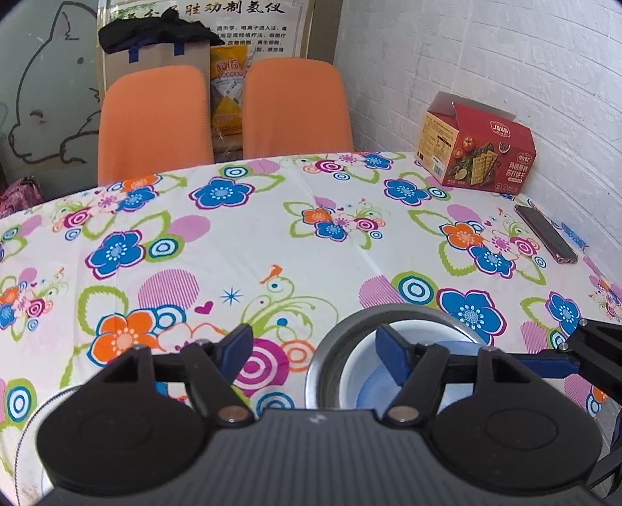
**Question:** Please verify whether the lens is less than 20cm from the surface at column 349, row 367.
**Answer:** Yes.

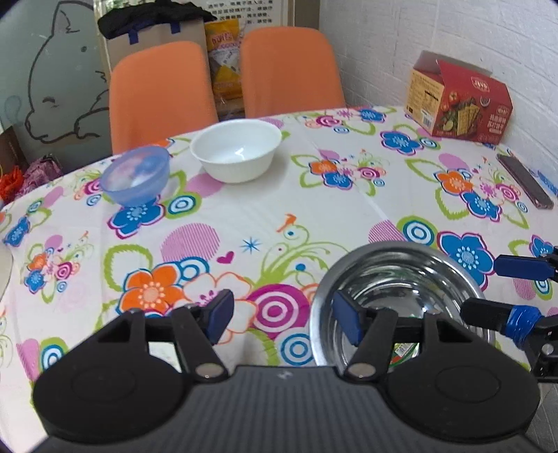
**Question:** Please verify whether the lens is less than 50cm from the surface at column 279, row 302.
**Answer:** Yes.

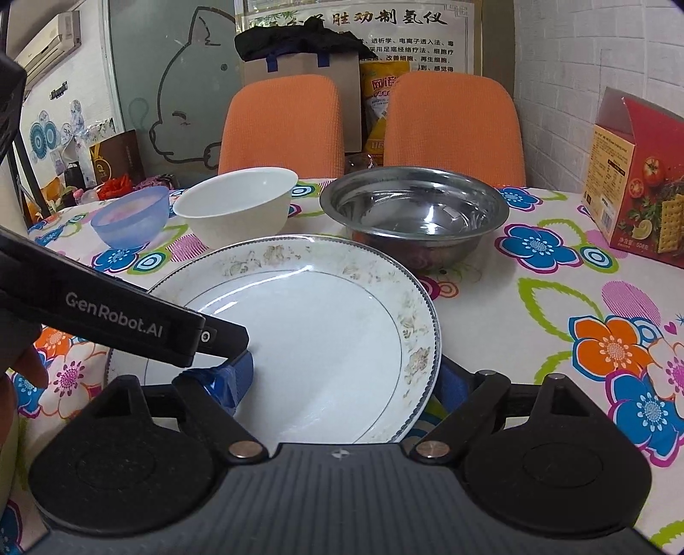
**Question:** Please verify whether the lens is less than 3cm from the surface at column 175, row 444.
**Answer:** No.

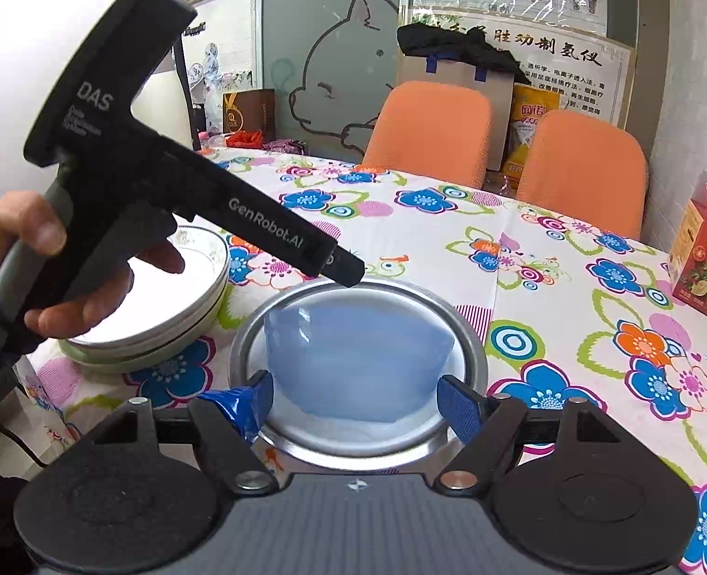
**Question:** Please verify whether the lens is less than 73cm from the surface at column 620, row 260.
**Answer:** Yes.

